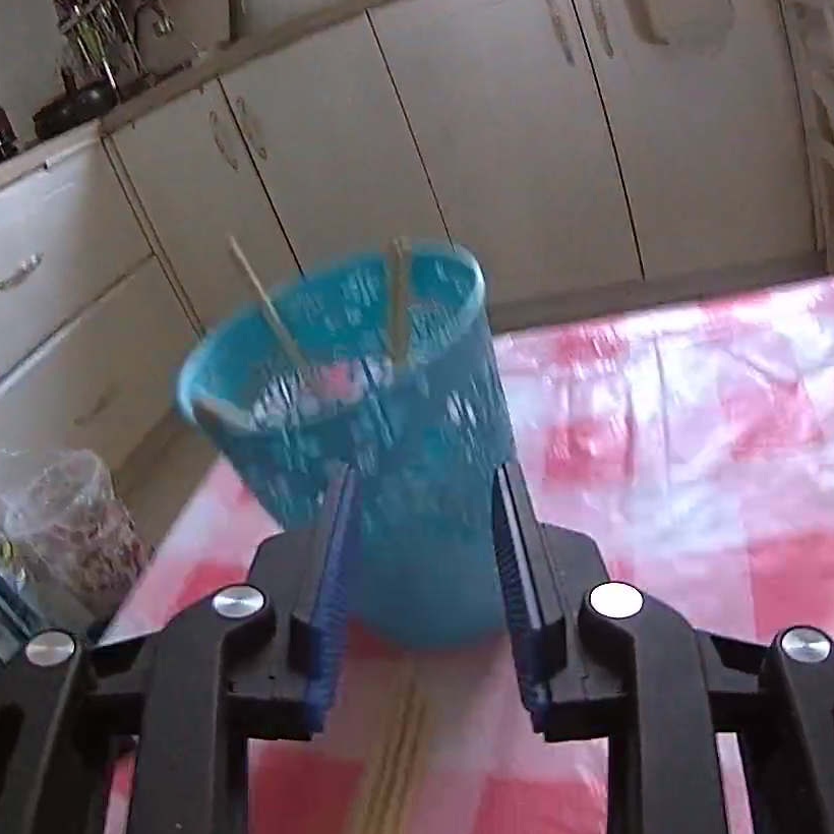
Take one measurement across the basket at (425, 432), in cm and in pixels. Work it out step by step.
Physical size ≈ 18.6 cm
Edges: (317, 270), (386, 637)
Size in the image = √((386 - 317)² + (637 - 270)²) = 373 px
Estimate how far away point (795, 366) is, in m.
0.346
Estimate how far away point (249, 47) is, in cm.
116.4
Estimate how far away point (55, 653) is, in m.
0.063
